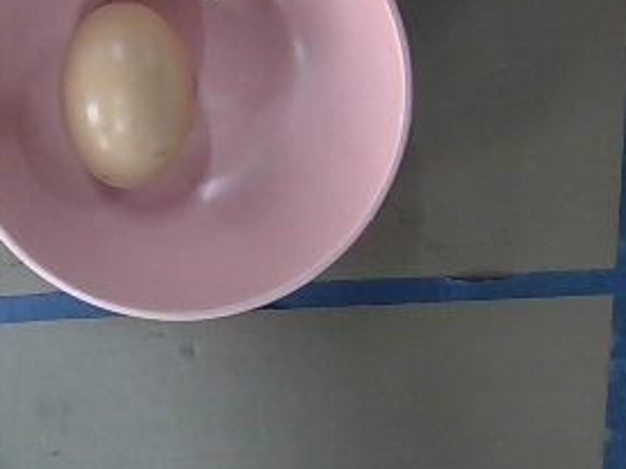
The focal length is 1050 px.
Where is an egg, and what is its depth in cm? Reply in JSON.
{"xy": [128, 87], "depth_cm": 32.8}
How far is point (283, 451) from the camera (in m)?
0.392
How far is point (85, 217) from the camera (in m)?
0.339
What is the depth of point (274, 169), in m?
0.345
